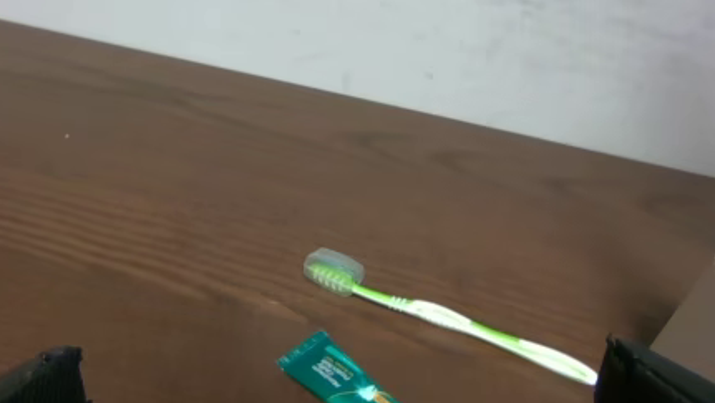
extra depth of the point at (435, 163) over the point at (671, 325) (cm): 21
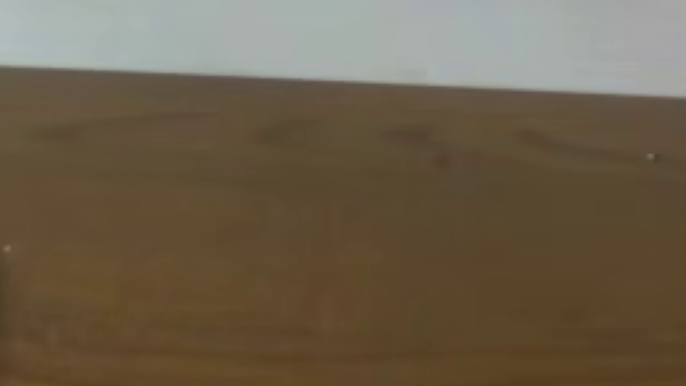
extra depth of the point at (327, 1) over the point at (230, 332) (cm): 22
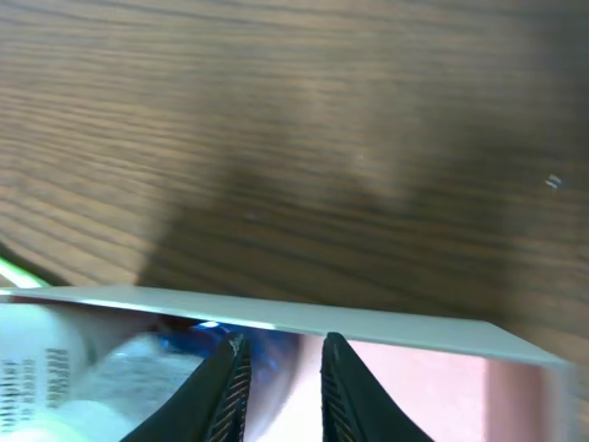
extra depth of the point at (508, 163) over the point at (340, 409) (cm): 12
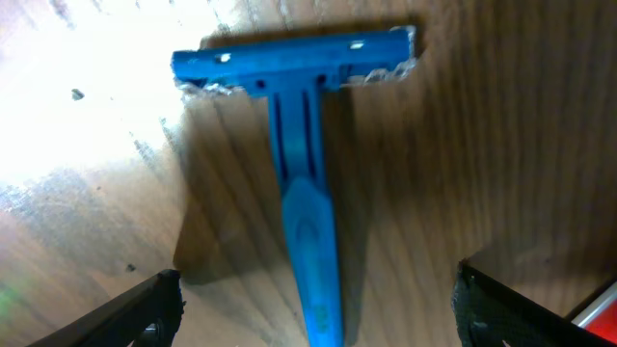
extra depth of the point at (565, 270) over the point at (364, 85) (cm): 3
